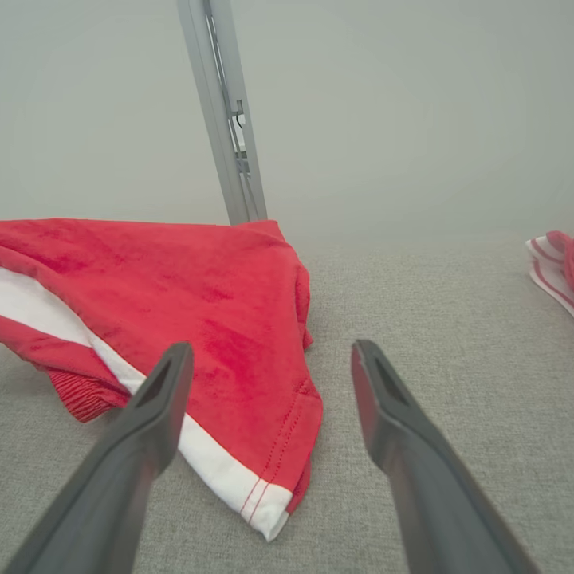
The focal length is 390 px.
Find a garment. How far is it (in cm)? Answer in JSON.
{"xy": [88, 292], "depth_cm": 24.7}
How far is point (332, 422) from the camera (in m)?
0.210
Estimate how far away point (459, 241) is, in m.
0.386
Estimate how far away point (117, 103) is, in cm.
64.9
